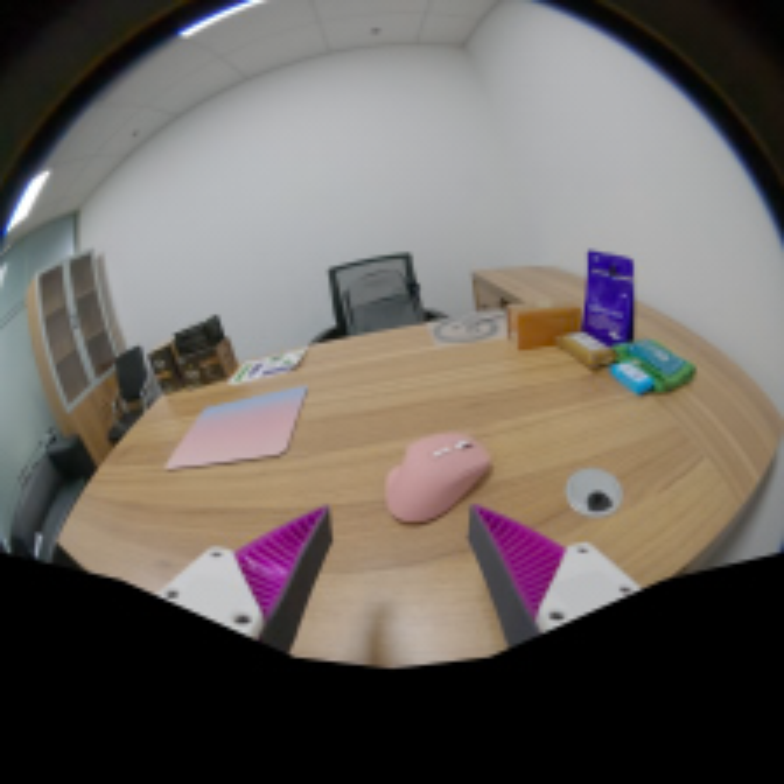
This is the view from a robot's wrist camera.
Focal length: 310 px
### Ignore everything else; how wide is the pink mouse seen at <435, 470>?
roughly 2.9 inches

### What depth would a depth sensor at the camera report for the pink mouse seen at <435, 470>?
11.5 inches.

